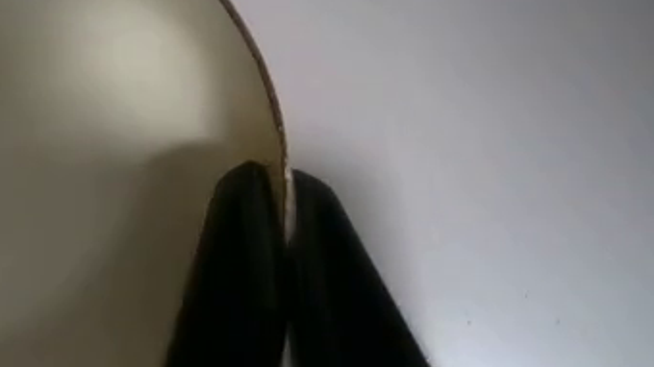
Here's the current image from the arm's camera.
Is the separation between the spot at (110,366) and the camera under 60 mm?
nope
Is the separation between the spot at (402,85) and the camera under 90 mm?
nope
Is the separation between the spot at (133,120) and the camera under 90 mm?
nope
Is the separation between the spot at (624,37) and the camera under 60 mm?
nope
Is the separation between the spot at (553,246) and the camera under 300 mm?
yep
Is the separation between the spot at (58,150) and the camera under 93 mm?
nope
